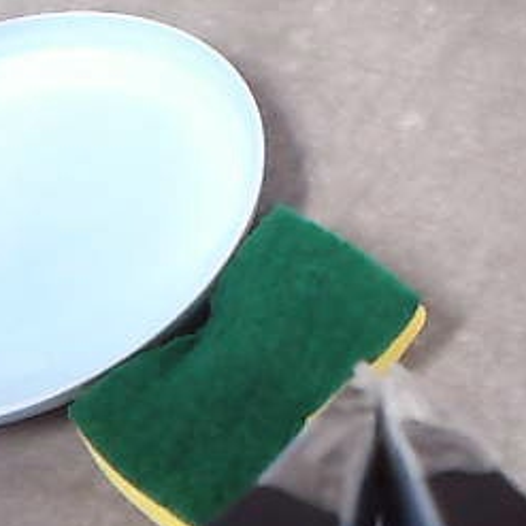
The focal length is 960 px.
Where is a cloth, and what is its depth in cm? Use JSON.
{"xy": [250, 365], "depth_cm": 29.4}
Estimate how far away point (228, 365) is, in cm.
29.4
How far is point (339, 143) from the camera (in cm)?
39.3
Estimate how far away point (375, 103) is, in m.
0.406
